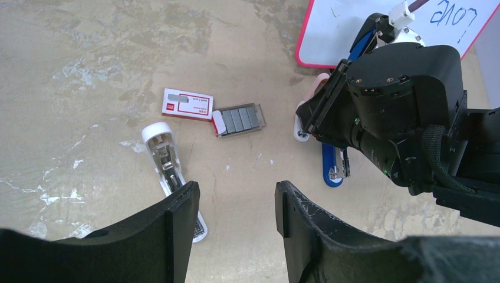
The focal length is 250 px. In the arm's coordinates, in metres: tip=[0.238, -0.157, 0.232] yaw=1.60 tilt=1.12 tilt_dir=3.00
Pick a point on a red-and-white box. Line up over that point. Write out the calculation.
Red-and-white box: pixel (186, 104)
Spot straight below the gripper: (194, 200)
Error right in the picture ≈ -0.021 m
Error up in the picture ≈ 0.130 m
Picture right, in the arm's axes = (cos(yaw), sin(yaw)) = (cos(1.60), sin(1.60)) = (-0.029, 1.000)
Picture up, in the arm's axes = (-sin(yaw), cos(yaw)) = (-1.000, -0.029)
Move = error right × picture right + error up × picture up = -0.021 × (-0.029, 1.000) + 0.130 × (-1.000, -0.029) = (-0.129, -0.025) m
Goal = tip + move = (0.238, -0.157) + (-0.129, -0.025) = (0.109, -0.182) m
Length of the move = √((-0.129)² + (-0.025)²) = 0.131 m
Lined up already (within 0.02 m)? 0.131 ≥ 0.02, so no
